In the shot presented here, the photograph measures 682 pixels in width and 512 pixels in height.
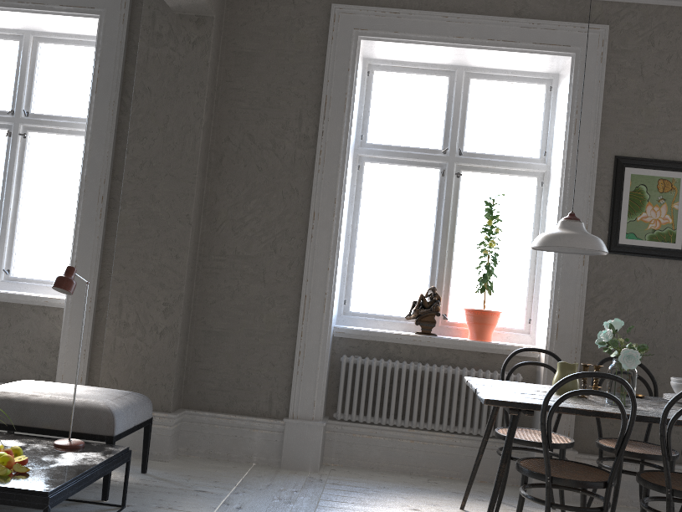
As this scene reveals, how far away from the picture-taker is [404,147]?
202 inches

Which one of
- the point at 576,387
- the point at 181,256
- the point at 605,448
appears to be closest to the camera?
the point at 576,387

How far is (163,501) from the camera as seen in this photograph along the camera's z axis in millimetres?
3726

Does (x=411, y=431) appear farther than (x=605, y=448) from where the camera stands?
Yes

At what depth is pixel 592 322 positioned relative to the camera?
458 cm

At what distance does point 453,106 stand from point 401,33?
0.65 metres

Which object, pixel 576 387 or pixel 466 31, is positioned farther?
pixel 466 31

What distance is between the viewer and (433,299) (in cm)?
490

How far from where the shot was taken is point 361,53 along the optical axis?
4.97m

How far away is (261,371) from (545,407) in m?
2.13

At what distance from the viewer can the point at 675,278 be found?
456 cm

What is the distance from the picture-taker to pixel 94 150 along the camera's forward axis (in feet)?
15.9

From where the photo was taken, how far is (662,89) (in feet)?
15.2

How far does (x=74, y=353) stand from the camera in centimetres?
479

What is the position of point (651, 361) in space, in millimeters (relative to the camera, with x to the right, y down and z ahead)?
(1920, 655, 4545)

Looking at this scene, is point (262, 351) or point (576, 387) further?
point (262, 351)

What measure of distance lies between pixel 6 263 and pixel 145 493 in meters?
2.31

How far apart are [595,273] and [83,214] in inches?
129

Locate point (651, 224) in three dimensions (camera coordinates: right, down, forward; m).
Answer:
(1.93, -0.20, 4.58)

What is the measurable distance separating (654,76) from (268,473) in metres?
3.44

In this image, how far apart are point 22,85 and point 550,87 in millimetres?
3715

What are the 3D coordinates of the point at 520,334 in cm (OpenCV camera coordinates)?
(121, 53, 498)

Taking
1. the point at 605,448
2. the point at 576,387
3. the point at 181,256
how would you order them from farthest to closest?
the point at 181,256, the point at 605,448, the point at 576,387
